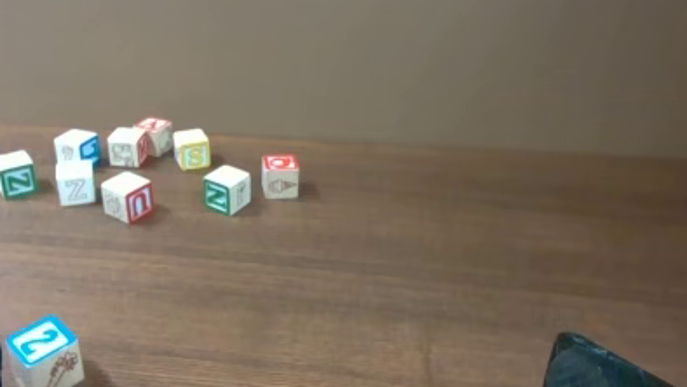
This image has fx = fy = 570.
Find the depth of the green-faced cube seen at (227, 187). (in millimetres) Digits only.
478

What's the minimum gripper opening that fits around the green-faced cube seen at (227, 187)? (in millimetres) Digits only.
39

Estimate the distance from the camera to the red-faced cube seen at (281, 162). (in millimetres) Digits only.
514

